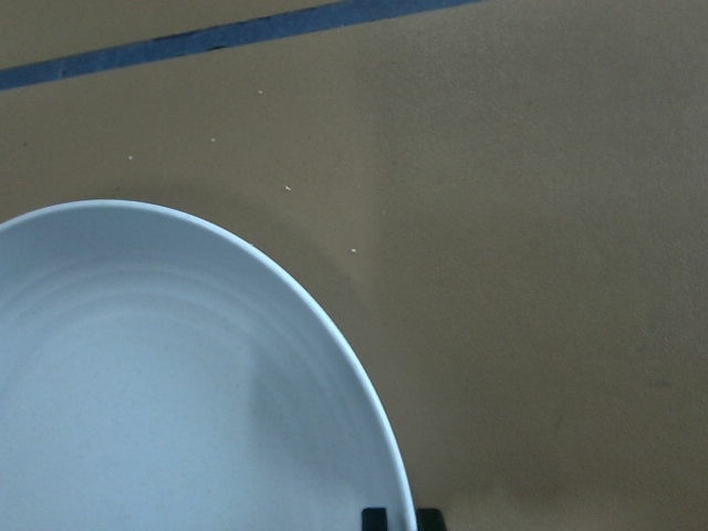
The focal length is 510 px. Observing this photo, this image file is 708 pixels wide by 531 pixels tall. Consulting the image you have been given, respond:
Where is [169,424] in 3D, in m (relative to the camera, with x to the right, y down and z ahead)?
(-0.070, 0.060, 0.192)

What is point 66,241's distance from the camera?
0.19m

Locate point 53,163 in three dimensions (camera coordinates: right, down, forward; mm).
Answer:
(-129, -43, 218)

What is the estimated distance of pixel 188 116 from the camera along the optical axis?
20.3 cm

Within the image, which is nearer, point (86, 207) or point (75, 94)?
point (86, 207)

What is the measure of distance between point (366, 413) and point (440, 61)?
123 millimetres

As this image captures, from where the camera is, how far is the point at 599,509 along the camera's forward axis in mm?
156

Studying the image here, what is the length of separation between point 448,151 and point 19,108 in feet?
0.62

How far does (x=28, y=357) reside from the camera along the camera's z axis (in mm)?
206

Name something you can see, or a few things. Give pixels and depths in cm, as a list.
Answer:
- plate [166, 386]: 19.3 cm

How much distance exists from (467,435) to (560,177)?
0.09 m

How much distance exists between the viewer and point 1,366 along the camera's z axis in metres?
0.21

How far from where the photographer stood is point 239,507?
0.18m

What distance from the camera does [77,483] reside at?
0.651ft

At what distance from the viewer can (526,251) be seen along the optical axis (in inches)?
6.60

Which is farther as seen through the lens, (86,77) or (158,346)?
(86,77)

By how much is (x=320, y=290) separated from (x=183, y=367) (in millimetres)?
60

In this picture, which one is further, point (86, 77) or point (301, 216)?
point (86, 77)
